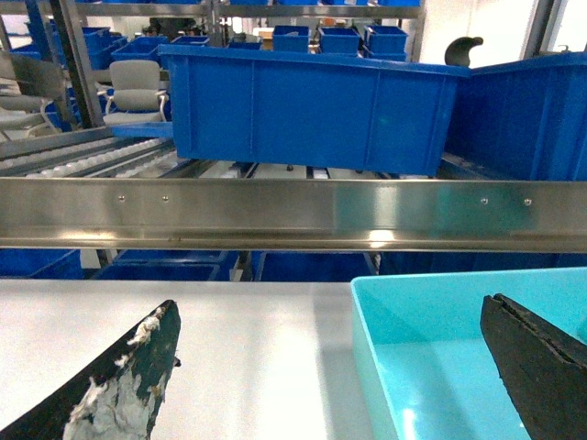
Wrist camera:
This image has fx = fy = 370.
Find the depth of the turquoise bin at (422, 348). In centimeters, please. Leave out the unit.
44
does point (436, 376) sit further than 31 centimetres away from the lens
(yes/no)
Yes
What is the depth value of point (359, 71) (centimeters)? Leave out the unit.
55
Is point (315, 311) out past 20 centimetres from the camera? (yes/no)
Yes
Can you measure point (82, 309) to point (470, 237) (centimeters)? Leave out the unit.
54
